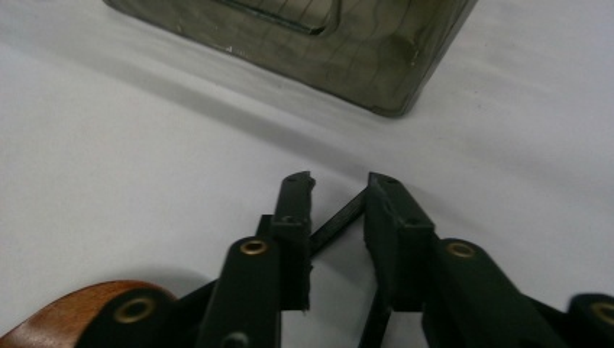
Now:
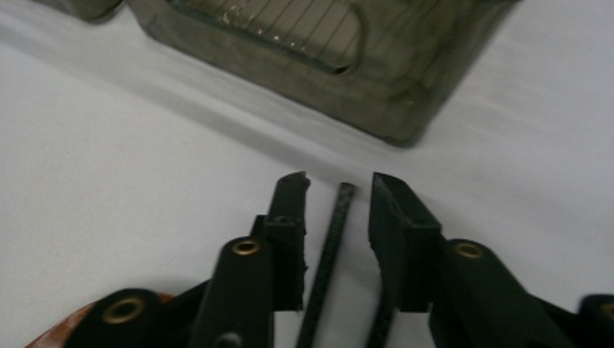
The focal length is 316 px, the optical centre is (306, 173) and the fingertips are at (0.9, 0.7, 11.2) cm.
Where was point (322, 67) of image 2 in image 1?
[300, 30]
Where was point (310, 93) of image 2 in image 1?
[289, 62]
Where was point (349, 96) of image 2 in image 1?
[332, 63]
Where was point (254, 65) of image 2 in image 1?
[227, 34]
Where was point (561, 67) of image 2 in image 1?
[563, 22]
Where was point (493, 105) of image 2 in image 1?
[489, 67]
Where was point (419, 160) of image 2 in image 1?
[411, 130]
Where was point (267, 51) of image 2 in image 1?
[240, 16]
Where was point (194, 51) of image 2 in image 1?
[160, 20]
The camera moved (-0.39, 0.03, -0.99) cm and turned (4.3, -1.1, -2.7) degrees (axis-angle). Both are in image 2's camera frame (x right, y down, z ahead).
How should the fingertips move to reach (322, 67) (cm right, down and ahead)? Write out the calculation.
Same point in image 1: (300, 30)
Lens distortion: small
Without the rotation = (300, 30) rotated by (-4.3, 1.1, 2.7) degrees = (312, 58)
Shift in x = 312 - 322 = -10 px
Pixels from centre = 312 - 306 = 6 px
Depth = (focal length * move right - pixels from centre * move ahead) / shift = (316 * (-0.39) - 6 * (-0.99)) / (-10) = (-123.24 - (-5.94)) / (-10) = -117.3 / (-10) = 11.7 cm
Right of the camera = (x - centre x) * depth / focal length = (322 - 306) * 11.7 / 316 = 0.6 cm
Down from the camera = (y - centre y) * depth / focal length = (67 - 173) * 11.7 / 316 = -3.9 cm
Offset = (right, down, depth) - fingertips = (0.6, -3.9, 11.7) - (0.9, 0.7, 11.2) = (-0.3, -4.6, 0.5) cm
Between the fingers? no
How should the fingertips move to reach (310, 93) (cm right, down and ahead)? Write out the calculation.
Same point in image 1: (289, 62)
Lens distortion: small
Without the rotation = (289, 62) rotated by (-4.3, 1.1, 2.7) degrees = (300, 88)
Shift in x = 300 - 310 = -10 px
Pixels from centre = 300 - 306 = -6 px
Depth = (focal length * move right - pixels from centre * move ahead) / shift = (316 * (-0.39) - (-6) * (-0.99)) / (-10) = (-123.24 - 5.94) / (-10) = -129.18 / (-10) = 12.9 cm
Right of the camera = (x - centre x) * depth / focal length = (310 - 306) * 12.9 / 316 = 0.2 cm
Down from the camera = (y - centre y) * depth / focal length = (93 - 173) * 12.9 / 316 = -3.3 cm
Offset = (right, down, depth) - fingertips = (0.2, -3.3, 12.9) - (0.9, 0.7, 11.2) = (-0.7, -4.0, 1.7) cm
Between the fingers? no
